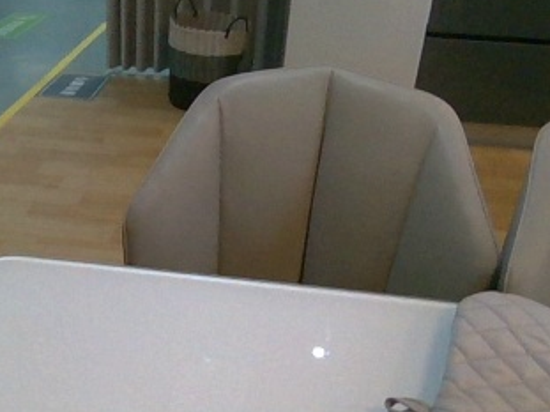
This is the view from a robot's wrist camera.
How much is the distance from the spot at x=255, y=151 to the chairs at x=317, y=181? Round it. 9 centimetres or so.
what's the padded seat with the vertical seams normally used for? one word Sitting
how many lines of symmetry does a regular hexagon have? A regular hexagon has six lines of symmetry.
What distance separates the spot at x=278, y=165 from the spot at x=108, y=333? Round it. ~30 centimetres
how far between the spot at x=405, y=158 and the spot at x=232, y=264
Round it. Just about 24 centimetres.
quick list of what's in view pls Chairs, white table, quilted fabric, basket, curtain, wood floor
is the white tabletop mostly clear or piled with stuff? It's mostly clear, with just some quilted fabric at the right corner.
